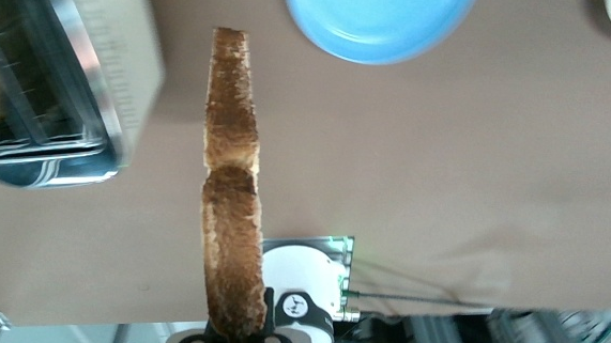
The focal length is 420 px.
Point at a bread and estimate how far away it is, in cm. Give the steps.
Location: (231, 208)
Endpoints: (202, 199), (257, 197)
Apparent span = sqrt((257 - 202)^2 + (199 - 197)^2) = 55 px
Actual span ≈ 1.6 cm
Distance from the camera = focal length * actual span / apparent span = 420 * 1.6 / 55 = 12.2 cm
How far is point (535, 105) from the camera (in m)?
0.551
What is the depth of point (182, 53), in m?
0.504
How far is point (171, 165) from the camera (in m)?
0.612
